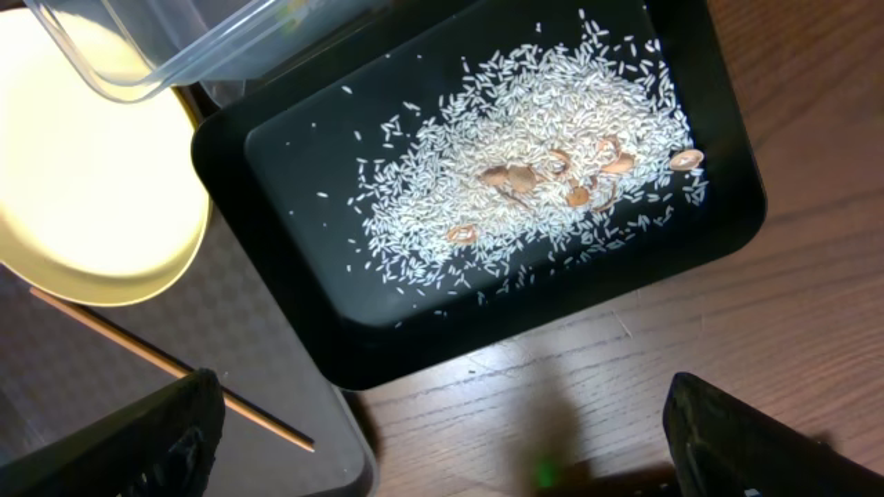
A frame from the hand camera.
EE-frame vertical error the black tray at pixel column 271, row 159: Up 0.3 cm
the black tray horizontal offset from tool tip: Left 10.7 cm
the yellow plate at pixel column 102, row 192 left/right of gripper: Left
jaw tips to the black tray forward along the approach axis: 20.9 cm
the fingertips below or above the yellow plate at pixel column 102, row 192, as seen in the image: Below
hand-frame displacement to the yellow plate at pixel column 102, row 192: Left 22.9 cm / down 2.1 cm / forward 21.7 cm
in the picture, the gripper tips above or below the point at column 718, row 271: Below
